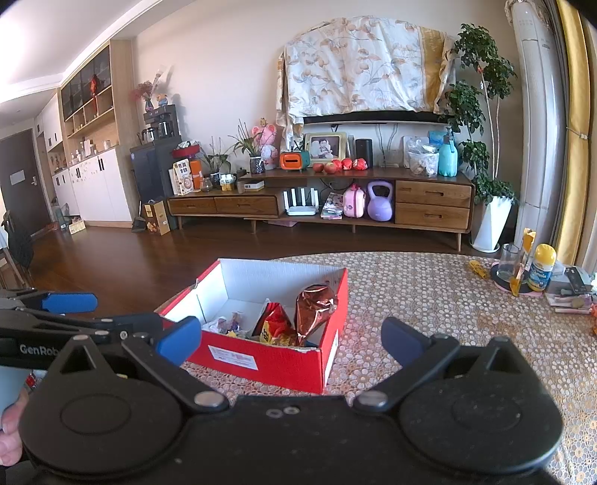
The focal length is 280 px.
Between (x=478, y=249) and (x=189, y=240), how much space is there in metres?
2.301

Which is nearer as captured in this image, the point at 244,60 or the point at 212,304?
the point at 212,304

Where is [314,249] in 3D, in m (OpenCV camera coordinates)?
(0.152, -0.037, 1.906)

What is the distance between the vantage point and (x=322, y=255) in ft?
2.564

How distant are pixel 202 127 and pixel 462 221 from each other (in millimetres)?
2339

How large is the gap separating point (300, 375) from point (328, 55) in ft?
6.600

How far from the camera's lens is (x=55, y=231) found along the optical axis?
3.585m

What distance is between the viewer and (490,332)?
0.425 metres

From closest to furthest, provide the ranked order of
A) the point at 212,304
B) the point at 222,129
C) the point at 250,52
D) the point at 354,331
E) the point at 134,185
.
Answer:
the point at 354,331 < the point at 212,304 < the point at 250,52 < the point at 222,129 < the point at 134,185

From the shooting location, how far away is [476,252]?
1.585 meters

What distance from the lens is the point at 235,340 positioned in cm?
36.7

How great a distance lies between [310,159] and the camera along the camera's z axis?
2046 mm

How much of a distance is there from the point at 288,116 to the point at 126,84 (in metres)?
2.111

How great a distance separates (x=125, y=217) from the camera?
284.7cm

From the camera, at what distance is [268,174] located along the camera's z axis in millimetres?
2028

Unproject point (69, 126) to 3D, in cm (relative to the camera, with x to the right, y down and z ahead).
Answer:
(-337.5, -193.6, 283.4)

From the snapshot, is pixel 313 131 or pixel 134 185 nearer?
pixel 313 131

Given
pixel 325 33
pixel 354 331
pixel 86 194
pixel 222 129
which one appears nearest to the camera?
pixel 354 331

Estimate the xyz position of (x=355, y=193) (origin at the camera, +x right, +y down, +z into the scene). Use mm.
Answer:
(423, -408, 1802)

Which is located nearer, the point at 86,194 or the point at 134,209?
the point at 134,209

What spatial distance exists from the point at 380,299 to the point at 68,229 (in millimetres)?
4756

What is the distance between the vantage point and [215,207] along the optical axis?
226.2cm

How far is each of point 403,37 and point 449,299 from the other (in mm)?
1750
